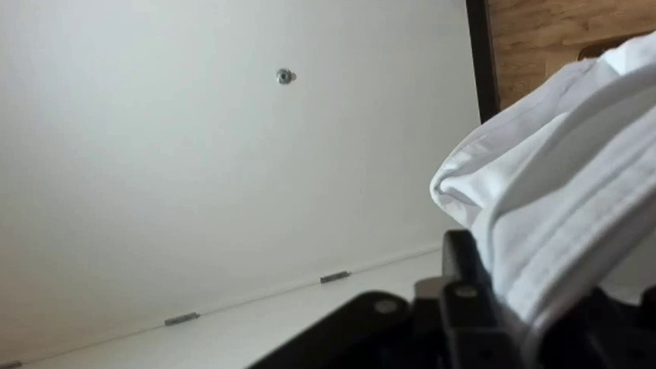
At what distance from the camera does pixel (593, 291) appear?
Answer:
122 mm
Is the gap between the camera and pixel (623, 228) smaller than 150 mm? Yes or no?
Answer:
yes
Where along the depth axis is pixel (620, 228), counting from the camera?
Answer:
110 mm
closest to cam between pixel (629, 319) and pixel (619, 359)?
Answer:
pixel (619, 359)
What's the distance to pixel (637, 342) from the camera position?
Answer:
96 mm
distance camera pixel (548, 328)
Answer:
111 mm
